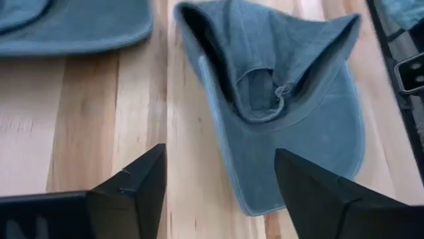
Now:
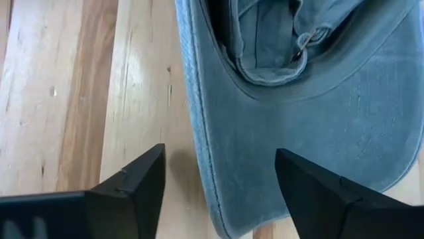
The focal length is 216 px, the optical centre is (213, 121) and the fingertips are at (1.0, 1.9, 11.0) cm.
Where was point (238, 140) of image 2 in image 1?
[246, 158]
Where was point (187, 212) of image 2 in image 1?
[219, 212]
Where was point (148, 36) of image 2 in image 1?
[185, 100]
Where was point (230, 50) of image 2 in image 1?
[234, 103]
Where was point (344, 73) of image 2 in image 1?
[310, 107]
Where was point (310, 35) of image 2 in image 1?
[283, 88]
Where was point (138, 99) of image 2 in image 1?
[183, 140]
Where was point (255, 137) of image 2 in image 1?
[256, 155]
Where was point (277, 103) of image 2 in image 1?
[268, 132]
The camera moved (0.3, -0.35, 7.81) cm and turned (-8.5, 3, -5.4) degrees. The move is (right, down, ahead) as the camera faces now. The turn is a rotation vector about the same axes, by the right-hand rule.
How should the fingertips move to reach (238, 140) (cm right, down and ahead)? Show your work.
In image 1: (246, 158)
Lens distortion: small
With the camera's turn undone = (246, 158) rotated by (8.5, -3, 5.4) degrees = (232, 128)
Parallax in y = 128 - 140 = -12 px
Pixels from centre = 128 - 121 = 7 px
Depth = (focal length × move down - pixels from centre × move ahead) / parallax = (216 × (-0.35) - 7 × 7.81) / (-12) = (-75.6 - 54.67) / (-12) = -130.27 / (-12) = 10.9 cm
Right of the camera = (x - centre x) × depth / focal length = (238 - 213) × 10.9 / 216 = 1.3 cm
Down from the camera = (y - centre y) × depth / focal length = (140 - 121) × 10.9 / 216 = 1.0 cm
From the fingertips = (right, down, depth) - fingertips = (1.3, 1.0, 10.9) - (1.0, 1.9, 11.0) = (0.3, -0.9, -0.1) cm
If I closed now, would that point be between the fingertips? yes
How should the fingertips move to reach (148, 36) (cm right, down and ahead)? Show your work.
In image 1: (185, 100)
Lens distortion: small
With the camera's turn undone = (185, 100) rotated by (8.5, -3, 5.4) degrees = (176, 63)
Parallax in x = 176 - 148 = 28 px
Pixels from centre = 176 - 213 = -37 px
Depth = (focal length × move right - pixels from centre × move ahead) / parallax = (216 × 0.3 - (-37) × 7.81) / 28 = (64.8 - (-288.97)) / 28 = 353.77 / 28 = 12.6 cm
Right of the camera = (x - centre x) × depth / focal length = (148 - 213) × 12.6 / 216 = -3.8 cm
Down from the camera = (y - centre y) × depth / focal length = (36 - 121) × 12.6 / 216 = -5.0 cm
From the fingertips = (right, down, depth) - fingertips = (-3.8, -5.0, 12.6) - (1.0, 1.9, 11.0) = (-4.8, -6.9, 1.6) cm
If I closed now, would that point be between the fingertips? no
